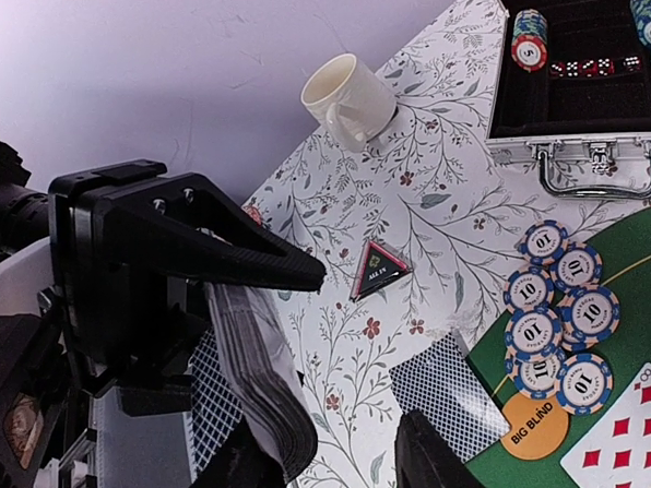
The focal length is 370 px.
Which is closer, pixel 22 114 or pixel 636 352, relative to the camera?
pixel 636 352

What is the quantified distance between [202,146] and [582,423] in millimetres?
624

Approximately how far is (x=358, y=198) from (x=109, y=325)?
331mm

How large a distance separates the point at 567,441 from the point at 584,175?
0.203 m

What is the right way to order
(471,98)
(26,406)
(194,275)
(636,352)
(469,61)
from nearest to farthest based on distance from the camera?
(26,406) < (194,275) < (636,352) < (471,98) < (469,61)

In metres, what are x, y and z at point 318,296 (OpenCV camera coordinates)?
(-0.008, 0.056, 0.395)

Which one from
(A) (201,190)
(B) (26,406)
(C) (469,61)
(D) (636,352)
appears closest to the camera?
(B) (26,406)

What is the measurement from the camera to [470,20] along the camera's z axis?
442 millimetres

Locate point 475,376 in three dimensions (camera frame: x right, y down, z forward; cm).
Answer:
(10.9, 9.6, 24.4)

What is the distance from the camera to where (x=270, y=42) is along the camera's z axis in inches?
20.53

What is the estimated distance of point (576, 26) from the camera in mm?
285

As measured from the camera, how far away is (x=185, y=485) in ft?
1.266

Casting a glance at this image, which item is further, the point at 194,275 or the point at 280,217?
the point at 280,217

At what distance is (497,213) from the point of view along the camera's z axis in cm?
29.5

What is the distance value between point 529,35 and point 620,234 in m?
0.226

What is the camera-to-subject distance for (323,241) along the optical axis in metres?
0.430

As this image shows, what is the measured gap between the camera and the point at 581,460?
0.163 m

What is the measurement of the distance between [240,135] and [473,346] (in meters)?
0.504

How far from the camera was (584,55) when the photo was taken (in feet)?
0.886

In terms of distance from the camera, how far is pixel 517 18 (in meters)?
0.325

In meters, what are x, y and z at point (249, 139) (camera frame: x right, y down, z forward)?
(-0.130, -0.179, 0.612)

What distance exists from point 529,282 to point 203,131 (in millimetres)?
532

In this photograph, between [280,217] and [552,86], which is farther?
[280,217]
